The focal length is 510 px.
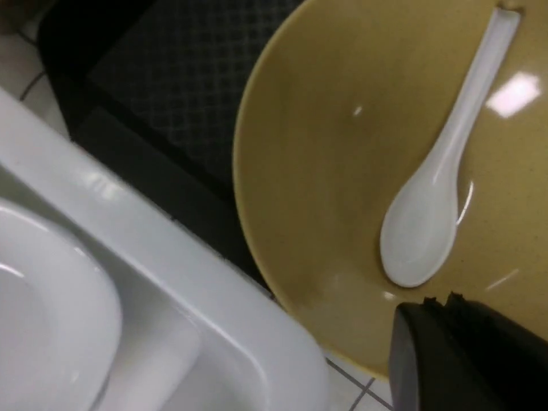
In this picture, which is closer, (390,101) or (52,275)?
(52,275)

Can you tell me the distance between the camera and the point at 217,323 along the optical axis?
0.177 meters

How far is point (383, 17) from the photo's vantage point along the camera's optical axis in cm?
29.2

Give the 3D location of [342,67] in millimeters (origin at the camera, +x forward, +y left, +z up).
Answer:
(292, -38, 77)

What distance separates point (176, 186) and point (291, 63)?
0.096 meters

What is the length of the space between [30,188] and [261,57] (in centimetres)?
12.6

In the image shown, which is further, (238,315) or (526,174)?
(526,174)

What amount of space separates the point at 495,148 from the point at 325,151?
0.322 ft

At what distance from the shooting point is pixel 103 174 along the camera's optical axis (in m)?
0.178

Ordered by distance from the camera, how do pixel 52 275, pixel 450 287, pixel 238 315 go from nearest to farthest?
pixel 238 315
pixel 52 275
pixel 450 287

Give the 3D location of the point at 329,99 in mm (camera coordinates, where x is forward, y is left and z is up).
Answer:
(296, -31, 60)

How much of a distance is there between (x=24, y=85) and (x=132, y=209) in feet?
0.635

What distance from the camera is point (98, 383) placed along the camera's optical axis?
0.239 m

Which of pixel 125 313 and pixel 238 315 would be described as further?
pixel 125 313

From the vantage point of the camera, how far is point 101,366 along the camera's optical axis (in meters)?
0.239

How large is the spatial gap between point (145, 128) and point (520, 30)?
0.223m

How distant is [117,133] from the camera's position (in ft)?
0.973

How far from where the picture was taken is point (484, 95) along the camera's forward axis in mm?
297

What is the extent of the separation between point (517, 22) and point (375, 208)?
12.6cm

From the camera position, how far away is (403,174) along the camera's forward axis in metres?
0.323

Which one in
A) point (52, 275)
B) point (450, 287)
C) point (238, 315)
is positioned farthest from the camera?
point (450, 287)

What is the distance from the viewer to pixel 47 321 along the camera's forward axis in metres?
0.253

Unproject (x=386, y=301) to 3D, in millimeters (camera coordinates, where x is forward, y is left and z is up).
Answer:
(298, -64, -55)
